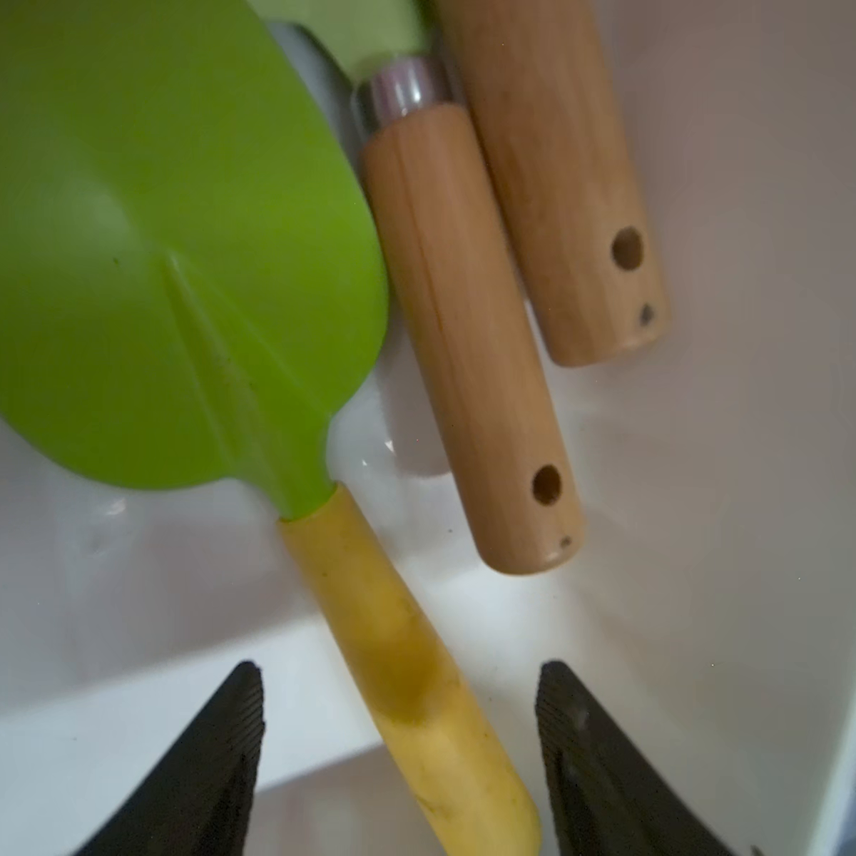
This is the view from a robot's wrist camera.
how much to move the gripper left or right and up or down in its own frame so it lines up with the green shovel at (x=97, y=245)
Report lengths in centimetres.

left by 5.0 centimetres; up by 7.7 centimetres

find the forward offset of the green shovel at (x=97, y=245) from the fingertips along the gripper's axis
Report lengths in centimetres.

approximately 2.1 centimetres

